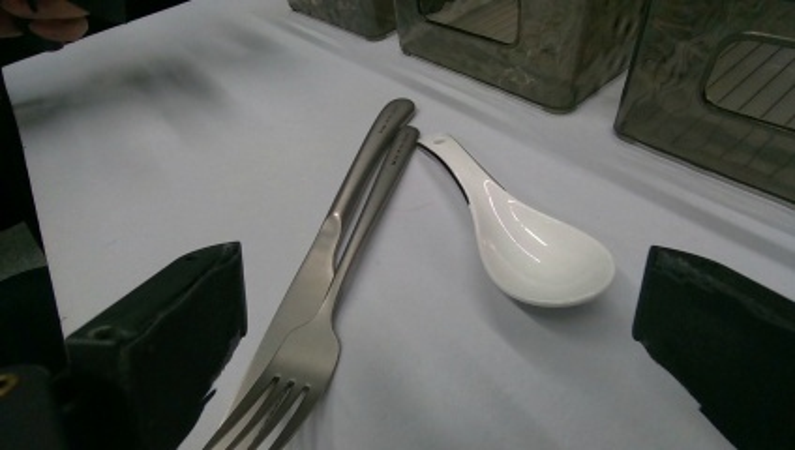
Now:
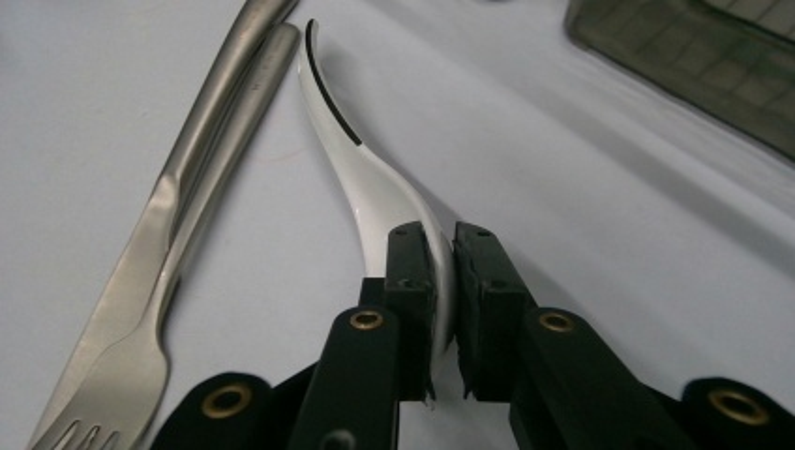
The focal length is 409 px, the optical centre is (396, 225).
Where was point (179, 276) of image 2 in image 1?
[343, 283]
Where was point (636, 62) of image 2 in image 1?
[672, 149]
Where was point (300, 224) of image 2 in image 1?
[436, 249]
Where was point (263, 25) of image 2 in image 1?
[393, 127]
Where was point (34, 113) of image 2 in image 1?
[220, 179]
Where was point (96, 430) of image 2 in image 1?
[291, 384]
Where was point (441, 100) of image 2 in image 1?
[532, 173]
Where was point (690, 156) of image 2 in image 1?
[724, 207]
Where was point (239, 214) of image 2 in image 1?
[387, 243]
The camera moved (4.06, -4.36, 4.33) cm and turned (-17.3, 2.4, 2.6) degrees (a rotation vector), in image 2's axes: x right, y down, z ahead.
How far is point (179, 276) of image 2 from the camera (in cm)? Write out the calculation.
In image 1: (343, 283)
Lens distortion: small
Corrected for the turn = (343, 283) rotated by (17.3, -2.4, -2.6) degrees = (325, 161)
Disparity in x = 325 − 179 = 146 px
Pixels from centre = 325 − 396 = -71 px
Depth = (focal length × move right − pixels from centre × move ahead) ÷ disparity = (409 × 4.06 − (-71) × 4.33) ÷ 146 = (1660.54 − (-307.43)) ÷ 146 = 1967.97 ÷ 146 = 13.5 cm
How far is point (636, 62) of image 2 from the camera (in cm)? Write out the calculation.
In image 1: (672, 149)
Lens distortion: small
Corrected for the turn = (672, 149) rotated by (17.3, -2.4, -2.6) degrees = (670, 0)
Disparity in y = 0 − 62 = -62 px
Pixels from centre = 0 − 225 = -225 px
Depth = (focal length × move down − pixels from centre × move ahead) ÷ disparity = (409 × (-4.36) − (-225) × 4.33) ÷ (-62) = (-1783.24 − (-974.25)) ÷ (-62) = -808.99 ÷ (-62) = 13.0 cm
